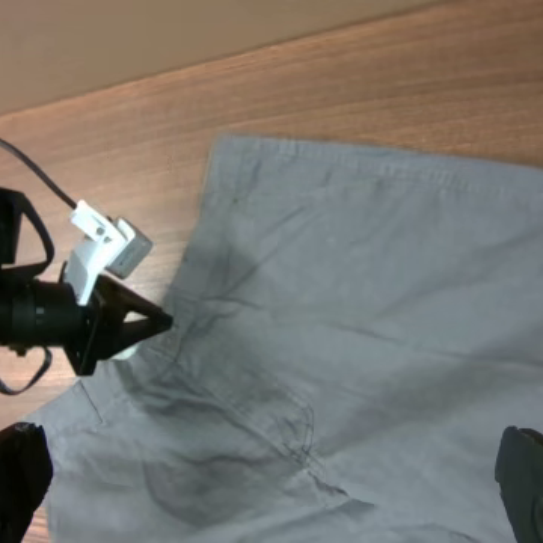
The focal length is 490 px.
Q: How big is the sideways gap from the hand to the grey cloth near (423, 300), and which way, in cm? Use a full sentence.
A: Relative to the jaws, the side-to-side position of the grey cloth near (423, 300) is 12.9 centimetres to the right.
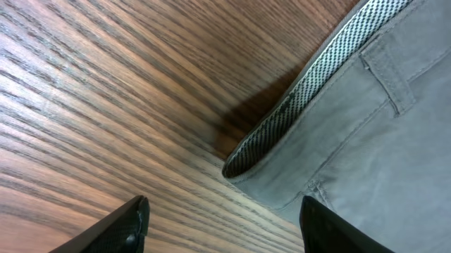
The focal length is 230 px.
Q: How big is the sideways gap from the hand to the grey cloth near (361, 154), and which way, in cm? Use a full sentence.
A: Relative to the jaws, the side-to-side position of the grey cloth near (361, 154) is 8.2 centimetres to the right.
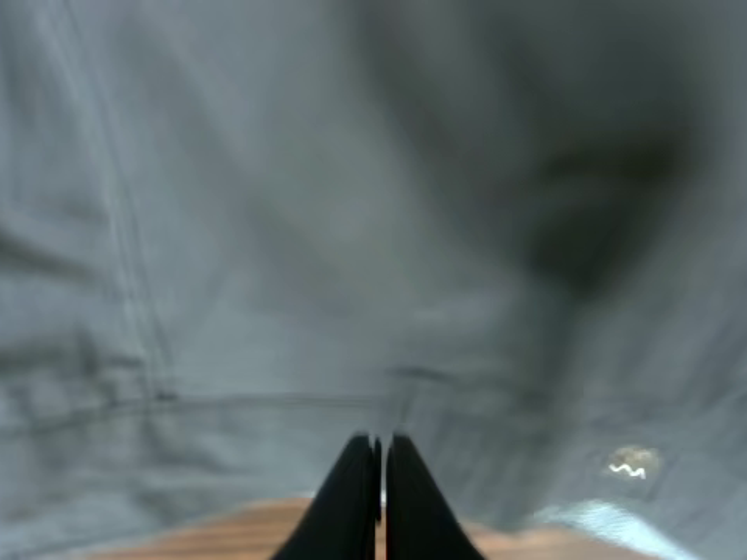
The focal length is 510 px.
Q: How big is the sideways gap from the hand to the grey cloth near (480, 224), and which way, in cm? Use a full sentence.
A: Relative to the jaws, the side-to-side position of the grey cloth near (480, 224) is 2.5 centimetres to the right.
